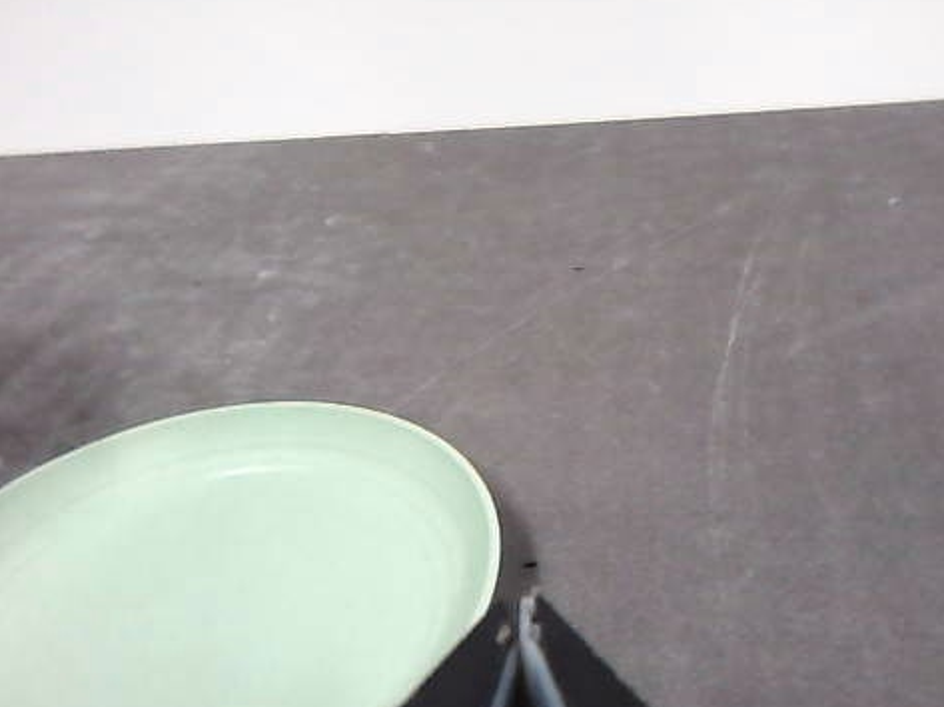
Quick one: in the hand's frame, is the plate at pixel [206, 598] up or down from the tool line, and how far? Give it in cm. Move 8.7 cm down.
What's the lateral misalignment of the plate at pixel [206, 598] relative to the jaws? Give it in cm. It's 10.7 cm left.
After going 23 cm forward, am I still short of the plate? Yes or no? No.
